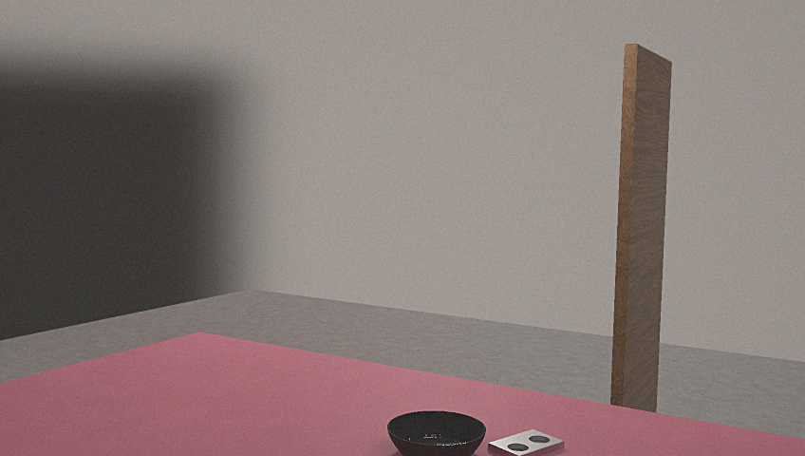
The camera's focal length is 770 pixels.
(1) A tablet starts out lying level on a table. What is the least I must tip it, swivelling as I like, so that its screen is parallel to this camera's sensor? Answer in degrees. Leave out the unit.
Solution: 85
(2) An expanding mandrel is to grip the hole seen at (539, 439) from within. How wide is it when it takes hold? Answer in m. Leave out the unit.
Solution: 0.024
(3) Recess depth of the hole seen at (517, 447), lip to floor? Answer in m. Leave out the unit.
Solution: 0.006
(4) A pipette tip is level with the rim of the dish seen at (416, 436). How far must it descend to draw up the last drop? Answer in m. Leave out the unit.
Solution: 0.026
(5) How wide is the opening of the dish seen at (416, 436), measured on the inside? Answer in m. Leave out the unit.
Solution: 0.108
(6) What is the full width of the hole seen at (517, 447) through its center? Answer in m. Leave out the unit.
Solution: 0.024
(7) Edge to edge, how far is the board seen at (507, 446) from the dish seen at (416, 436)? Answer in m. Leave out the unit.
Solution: 0.013
